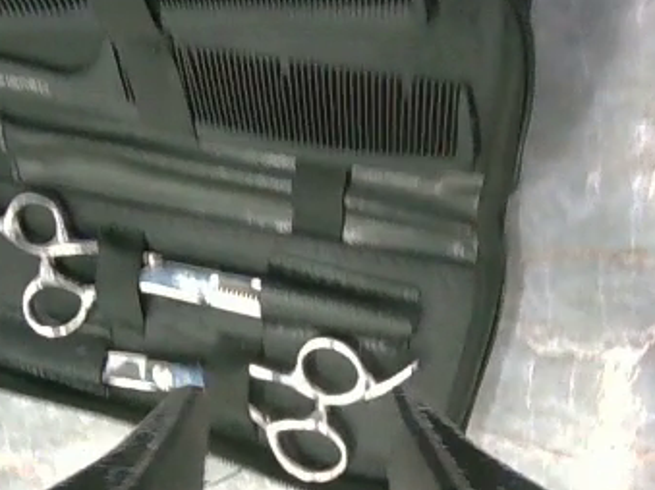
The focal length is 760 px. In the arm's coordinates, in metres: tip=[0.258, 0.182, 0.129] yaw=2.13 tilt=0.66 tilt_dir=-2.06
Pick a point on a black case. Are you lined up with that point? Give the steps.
Black case: at (257, 64)
Going straight down, the gripper lands at: (425, 262)
Error right in the picture ≈ -0.048 m
Error up in the picture ≈ 0.063 m
Picture right, in the arm's axes = (cos(yaw), sin(yaw)) = (cos(2.13), sin(2.13)) = (-0.531, 0.848)
Picture up, in the arm's axes = (-sin(yaw), cos(yaw)) = (-0.848, -0.531)
Move = error right × picture right + error up × picture up = -0.048 × (-0.531, 0.848) + 0.063 × (-0.848, -0.531) = (-0.028, -0.074) m
New position = tip + move = (0.258, 0.182) + (-0.028, -0.074) = (0.230, 0.108) m
Distance to move = √((-0.028)² + (-0.074)²) = 0.079 m
Lined up (within 0.02 m)? 0.079 ≥ 0.02, so no
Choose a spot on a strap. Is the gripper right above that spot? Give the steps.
Strap: at (321, 184)
Going straight down, the gripper lands at: (425, 262)
Error right in the picture ≈ -0.035 m
Error up in the picture ≈ 0.025 m
Picture right, in the arm's axes = (cos(yaw), sin(yaw)) = (cos(2.13), sin(2.13)) = (-0.531, 0.848)
Picture up, in the arm's axes = (-sin(yaw), cos(yaw)) = (-0.848, -0.531)
Move = error right × picture right + error up × picture up = -0.035 × (-0.531, 0.848) + 0.025 × (-0.848, -0.531) = (-0.003, -0.043) m
New position = tip + move = (0.258, 0.182) + (-0.003, -0.043) = (0.255, 0.139) m
Distance to move = √((-0.003)² + (-0.043)²) = 0.043 m
Lined up (within 0.02 m)? 0.043 ≥ 0.02, so no
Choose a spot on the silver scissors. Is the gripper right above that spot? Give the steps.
Silver scissors: at (128, 371)
Going straight down, the gripper lands at: (425, 262)
Error right in the picture ≈ -0.120 m
Error up in the picture ≈ -0.056 m
Picture right, in the arm's axes = (cos(yaw), sin(yaw)) = (cos(2.13), sin(2.13)) = (-0.531, 0.848)
Picture up, in the arm's axes = (-sin(yaw), cos(yaw)) = (-0.848, -0.531)
Move = error right × picture right + error up × picture up = -0.120 × (-0.531, 0.848) + (-0.056) × (-0.848, -0.531) = (0.111, -0.072) m
New position = tip + move = (0.258, 0.182) + (0.111, -0.072) = (0.369, 0.110) m
Distance to move = √(0.111² + (-0.072)²) = 0.132 m
Lined up (within 0.02 m)? 0.132 ≥ 0.02, so no
